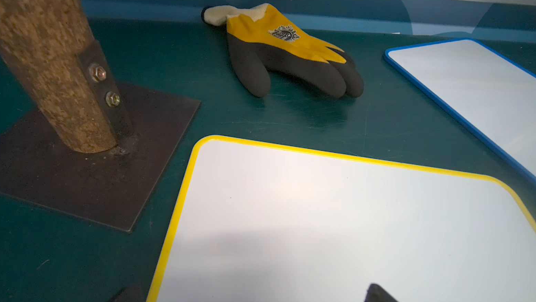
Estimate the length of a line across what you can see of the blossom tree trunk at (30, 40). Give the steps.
True size ≈ 5.3 cm
Opposite edges: (4, 61), (80, 4)
Apparent size = √((80 - 4)² + (61 - 4)²) = 95 px
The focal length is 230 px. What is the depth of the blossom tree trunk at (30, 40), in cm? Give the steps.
Depth = focal length × true size / apparent size = 230 × 5.3 / 95 = 12.8 cm
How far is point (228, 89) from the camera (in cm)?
25.5
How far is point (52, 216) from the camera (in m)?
0.16
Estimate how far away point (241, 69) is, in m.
0.25
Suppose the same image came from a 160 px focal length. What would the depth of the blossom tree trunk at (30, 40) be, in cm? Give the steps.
Depth = focal length × true size / apparent size = 160 × 5.3 / 95 = 8.9 cm
